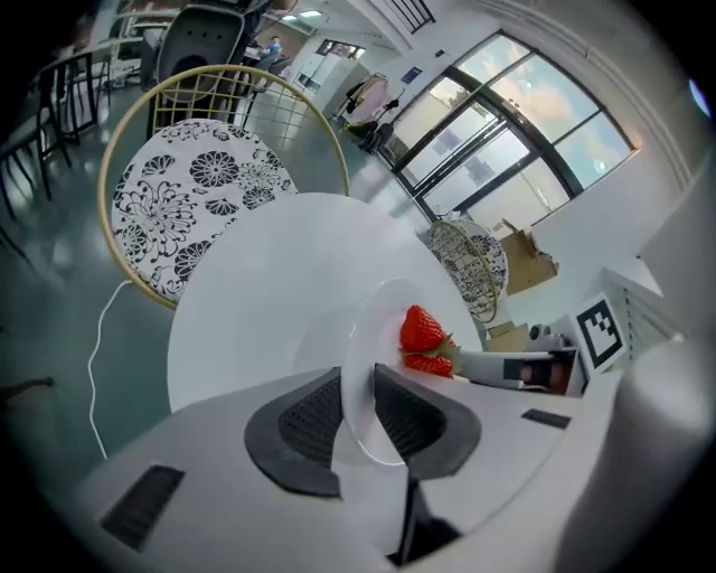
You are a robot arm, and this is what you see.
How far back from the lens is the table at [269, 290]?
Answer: 0.120 metres
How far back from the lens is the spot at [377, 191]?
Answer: 2.434 metres
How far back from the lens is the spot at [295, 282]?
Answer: 0.138 metres
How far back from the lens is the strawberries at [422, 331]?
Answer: 0.144 metres
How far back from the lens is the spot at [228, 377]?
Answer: 0.078 metres
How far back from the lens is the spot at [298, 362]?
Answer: 0.110 metres
